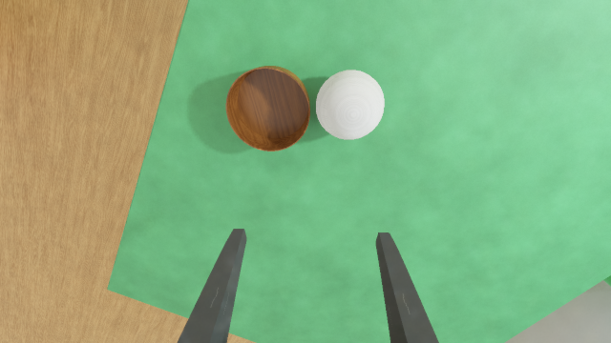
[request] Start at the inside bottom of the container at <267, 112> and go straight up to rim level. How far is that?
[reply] 2.8 cm
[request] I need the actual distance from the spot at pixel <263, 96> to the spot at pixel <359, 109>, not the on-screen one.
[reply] 9.4 cm
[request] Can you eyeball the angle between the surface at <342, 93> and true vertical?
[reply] 53°
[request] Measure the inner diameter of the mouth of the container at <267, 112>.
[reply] 6.9 cm
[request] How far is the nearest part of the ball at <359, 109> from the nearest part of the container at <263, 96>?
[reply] 0.5 cm
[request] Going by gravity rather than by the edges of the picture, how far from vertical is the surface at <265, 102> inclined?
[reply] 90°
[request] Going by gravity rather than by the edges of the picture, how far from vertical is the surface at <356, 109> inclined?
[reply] 81°
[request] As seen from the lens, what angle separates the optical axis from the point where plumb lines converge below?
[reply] 27°
